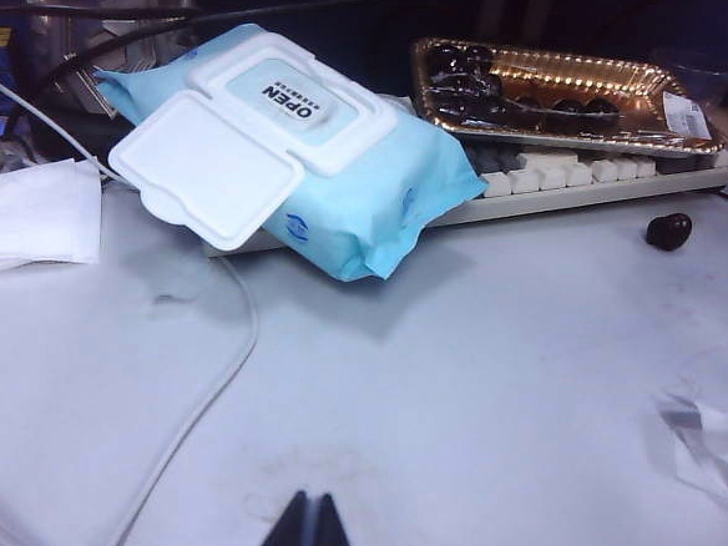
What's the lateral misalignment of the wipes located at (x=712, y=438) relative to the jaws?
7.2 in right
